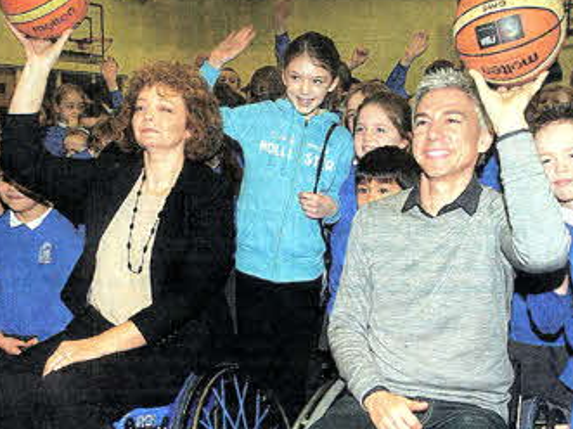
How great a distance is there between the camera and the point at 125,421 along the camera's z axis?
197 centimetres

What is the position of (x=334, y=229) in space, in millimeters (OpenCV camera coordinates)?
(196, 59, 2785)

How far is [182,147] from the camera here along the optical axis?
232 cm

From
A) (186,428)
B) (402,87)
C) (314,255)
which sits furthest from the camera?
(402,87)

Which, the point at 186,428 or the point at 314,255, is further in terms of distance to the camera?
the point at 314,255

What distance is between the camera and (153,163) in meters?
2.31

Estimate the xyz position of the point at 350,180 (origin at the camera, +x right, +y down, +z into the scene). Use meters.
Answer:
(0.27, -0.14, 2.90)

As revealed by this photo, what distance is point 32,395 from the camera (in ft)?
6.51

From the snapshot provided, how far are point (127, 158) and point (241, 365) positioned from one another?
2.69 feet

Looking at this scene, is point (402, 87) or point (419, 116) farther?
point (402, 87)

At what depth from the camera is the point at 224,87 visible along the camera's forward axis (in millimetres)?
5137

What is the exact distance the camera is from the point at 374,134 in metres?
2.90

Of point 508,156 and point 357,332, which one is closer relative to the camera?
point 508,156

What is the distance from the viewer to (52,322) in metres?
2.74

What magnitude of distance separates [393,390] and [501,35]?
1159 millimetres

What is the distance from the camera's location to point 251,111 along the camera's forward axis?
2.82 metres

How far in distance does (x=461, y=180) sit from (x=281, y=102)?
3.61ft

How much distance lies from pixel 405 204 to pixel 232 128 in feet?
3.47

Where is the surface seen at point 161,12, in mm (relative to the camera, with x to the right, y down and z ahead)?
(-1754, -2848, 9814)

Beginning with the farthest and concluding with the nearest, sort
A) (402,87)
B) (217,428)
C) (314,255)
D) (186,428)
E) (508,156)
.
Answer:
(402,87) → (314,255) → (217,428) → (186,428) → (508,156)

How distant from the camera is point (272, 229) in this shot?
104 inches

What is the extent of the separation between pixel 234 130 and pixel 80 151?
1.77m

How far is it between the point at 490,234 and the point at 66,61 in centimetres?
820
